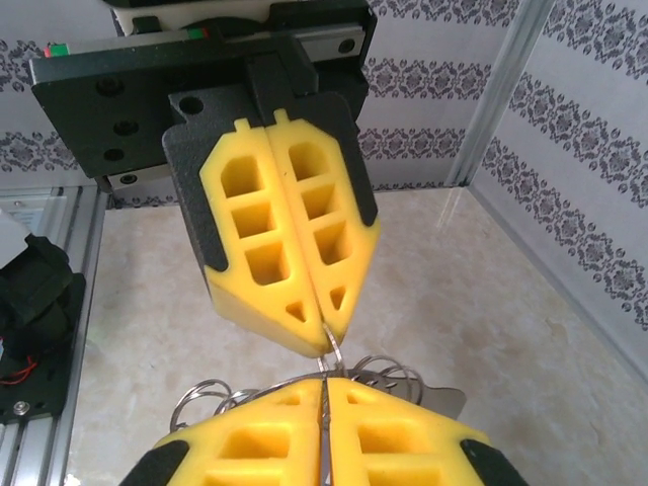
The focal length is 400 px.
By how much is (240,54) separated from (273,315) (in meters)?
0.07

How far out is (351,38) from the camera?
13.5 cm

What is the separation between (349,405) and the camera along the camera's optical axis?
75 mm

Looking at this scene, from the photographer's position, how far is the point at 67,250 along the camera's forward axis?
0.58m

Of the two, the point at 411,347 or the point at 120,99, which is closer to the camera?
the point at 120,99

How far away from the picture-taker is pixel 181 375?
1.538 feet

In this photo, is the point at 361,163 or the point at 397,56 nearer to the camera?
the point at 361,163

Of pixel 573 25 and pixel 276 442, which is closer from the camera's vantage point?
pixel 276 442

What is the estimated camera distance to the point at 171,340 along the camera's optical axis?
0.50 m

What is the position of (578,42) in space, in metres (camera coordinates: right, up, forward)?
(0.408, 0.329, 0.632)

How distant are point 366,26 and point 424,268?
0.56 meters

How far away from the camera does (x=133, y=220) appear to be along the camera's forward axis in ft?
2.13

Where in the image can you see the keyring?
(385, 360)

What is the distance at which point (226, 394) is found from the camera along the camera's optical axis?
45.1 cm

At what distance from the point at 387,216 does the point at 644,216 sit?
15.28 inches

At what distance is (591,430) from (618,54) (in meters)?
0.53

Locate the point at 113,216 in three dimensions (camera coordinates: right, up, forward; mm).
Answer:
(-345, 51, 649)

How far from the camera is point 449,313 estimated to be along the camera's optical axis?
59.5 centimetres
